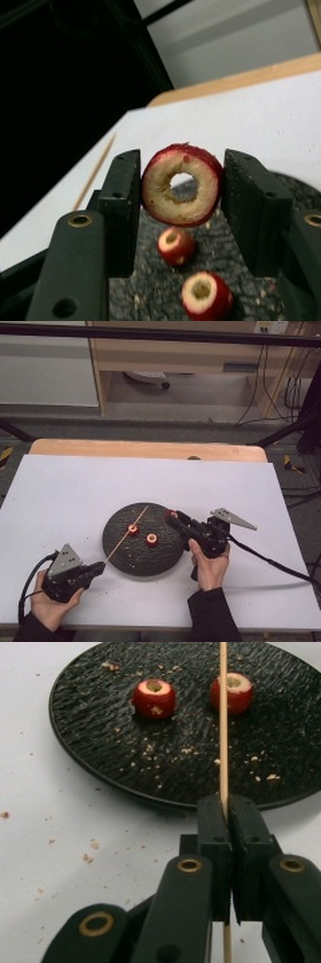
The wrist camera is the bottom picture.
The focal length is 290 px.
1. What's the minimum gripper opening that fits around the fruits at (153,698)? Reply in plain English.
Probably around 2.9 centimetres.
